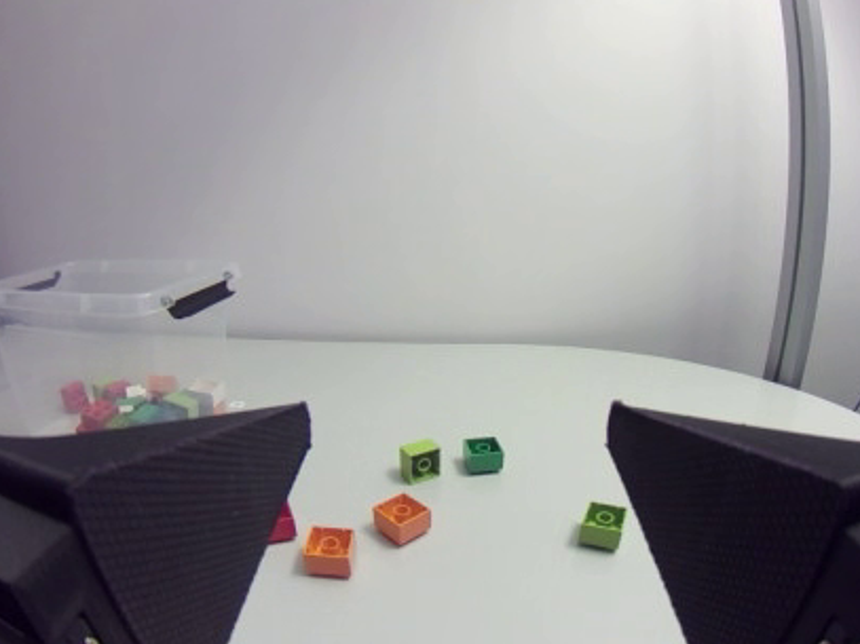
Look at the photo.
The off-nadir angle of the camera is 74°.
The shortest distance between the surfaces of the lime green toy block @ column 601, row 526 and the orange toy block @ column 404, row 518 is 4.3 in.
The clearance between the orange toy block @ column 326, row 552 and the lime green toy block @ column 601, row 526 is 6.4 in.
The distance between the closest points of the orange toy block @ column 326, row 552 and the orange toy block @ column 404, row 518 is 1.0 in.
